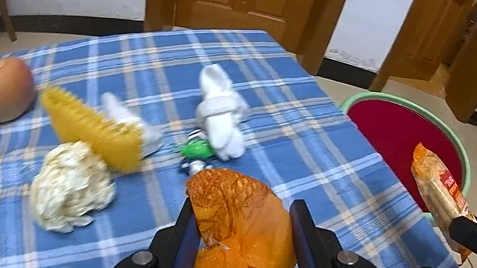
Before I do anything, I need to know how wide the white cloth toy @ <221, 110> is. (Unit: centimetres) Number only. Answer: 5
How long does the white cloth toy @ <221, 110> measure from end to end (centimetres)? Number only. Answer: 8
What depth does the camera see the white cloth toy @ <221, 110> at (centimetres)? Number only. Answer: 24
